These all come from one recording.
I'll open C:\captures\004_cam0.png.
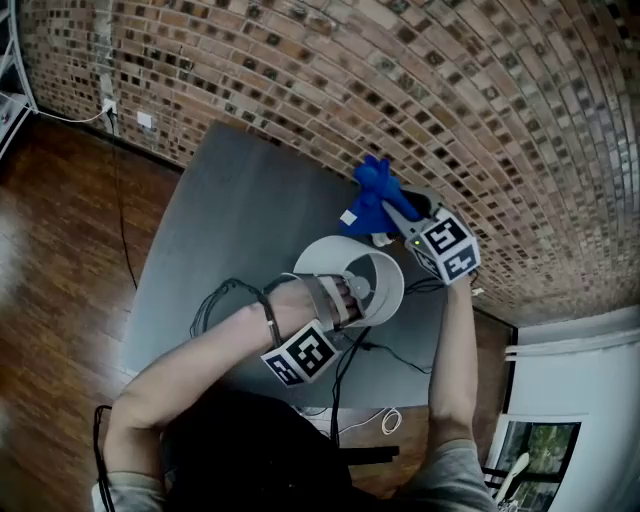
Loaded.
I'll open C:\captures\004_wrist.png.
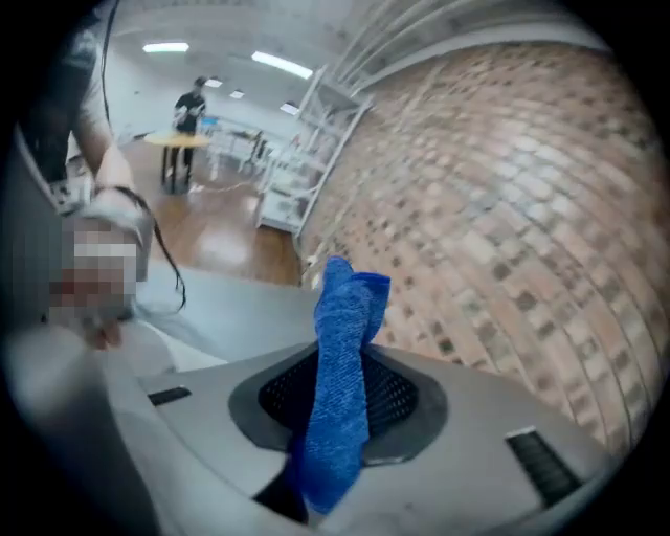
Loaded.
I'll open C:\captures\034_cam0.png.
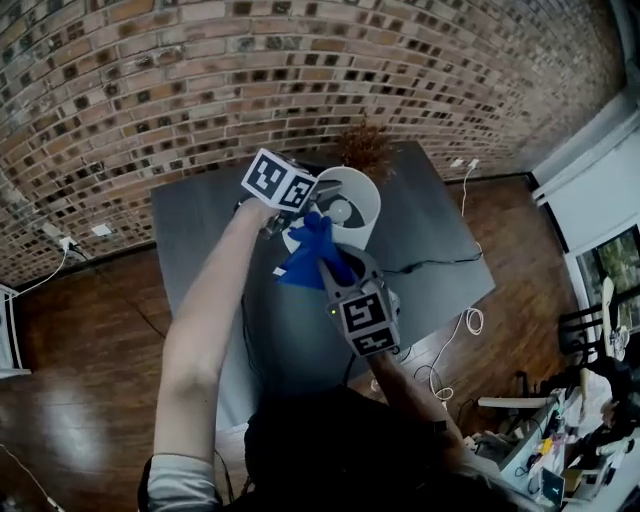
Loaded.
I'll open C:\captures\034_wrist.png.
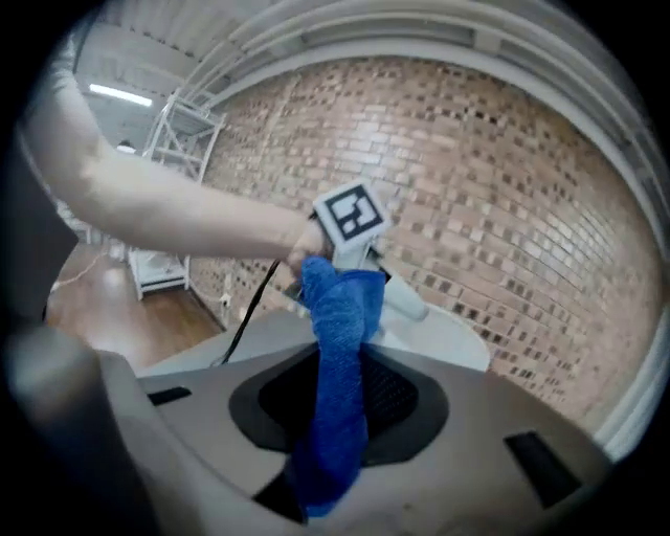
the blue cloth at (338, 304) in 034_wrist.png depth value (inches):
4
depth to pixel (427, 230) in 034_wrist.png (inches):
23
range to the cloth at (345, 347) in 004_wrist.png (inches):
4
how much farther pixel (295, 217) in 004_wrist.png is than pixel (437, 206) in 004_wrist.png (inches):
71
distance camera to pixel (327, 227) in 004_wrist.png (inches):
55
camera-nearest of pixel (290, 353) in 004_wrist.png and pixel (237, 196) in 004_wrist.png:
pixel (290, 353) in 004_wrist.png
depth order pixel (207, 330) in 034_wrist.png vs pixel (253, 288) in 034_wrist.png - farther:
pixel (207, 330) in 034_wrist.png
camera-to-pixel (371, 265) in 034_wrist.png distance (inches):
7
